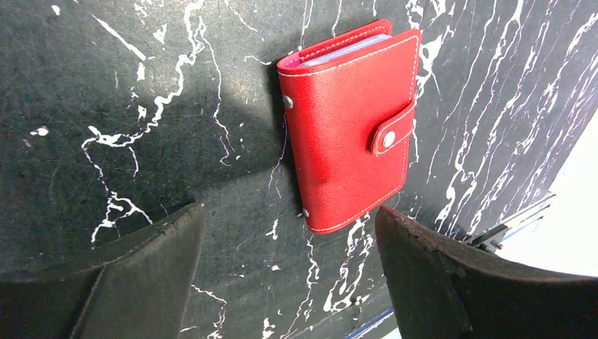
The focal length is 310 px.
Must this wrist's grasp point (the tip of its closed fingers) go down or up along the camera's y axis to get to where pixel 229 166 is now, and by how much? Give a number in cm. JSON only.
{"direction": "up", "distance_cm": 2.1}

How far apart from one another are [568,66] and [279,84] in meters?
0.372

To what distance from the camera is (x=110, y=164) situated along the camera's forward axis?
11.9cm

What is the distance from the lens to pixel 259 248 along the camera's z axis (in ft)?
0.625

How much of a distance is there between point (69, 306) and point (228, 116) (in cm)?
9.5

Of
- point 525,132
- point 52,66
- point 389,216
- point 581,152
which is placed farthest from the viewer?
point 581,152

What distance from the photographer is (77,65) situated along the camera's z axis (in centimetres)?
9.9

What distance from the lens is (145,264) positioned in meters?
0.090

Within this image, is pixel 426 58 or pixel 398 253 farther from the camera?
pixel 426 58

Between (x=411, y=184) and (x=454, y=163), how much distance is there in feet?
0.203

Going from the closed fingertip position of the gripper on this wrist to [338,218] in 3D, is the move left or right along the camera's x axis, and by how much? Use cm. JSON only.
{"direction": "right", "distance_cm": 3.0}

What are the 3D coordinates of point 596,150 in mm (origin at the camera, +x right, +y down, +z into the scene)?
(520, -37, 516)

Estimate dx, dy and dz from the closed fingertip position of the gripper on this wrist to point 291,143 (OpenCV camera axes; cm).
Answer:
(0.1, -3.3, 0.7)

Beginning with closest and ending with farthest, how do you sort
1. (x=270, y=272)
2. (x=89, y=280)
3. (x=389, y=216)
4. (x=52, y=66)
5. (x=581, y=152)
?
(x=89, y=280), (x=52, y=66), (x=389, y=216), (x=270, y=272), (x=581, y=152)

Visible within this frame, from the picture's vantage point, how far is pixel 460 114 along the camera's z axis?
252 mm

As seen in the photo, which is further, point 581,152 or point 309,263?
point 581,152

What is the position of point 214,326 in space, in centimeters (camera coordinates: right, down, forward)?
(-5.3, 10.3, 20.2)

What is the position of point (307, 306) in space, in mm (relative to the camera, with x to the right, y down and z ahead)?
(12, 114, 260)

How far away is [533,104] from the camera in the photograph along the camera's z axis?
1.081 ft

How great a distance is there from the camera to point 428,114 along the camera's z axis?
0.742 feet

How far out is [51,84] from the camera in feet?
0.320

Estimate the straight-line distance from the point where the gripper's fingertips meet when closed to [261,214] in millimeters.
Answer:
33

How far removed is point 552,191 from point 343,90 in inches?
25.65

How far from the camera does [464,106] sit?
0.250 meters

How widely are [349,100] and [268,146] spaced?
0.047 m

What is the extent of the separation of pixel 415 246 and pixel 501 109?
0.858ft

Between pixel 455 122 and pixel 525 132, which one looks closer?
pixel 455 122
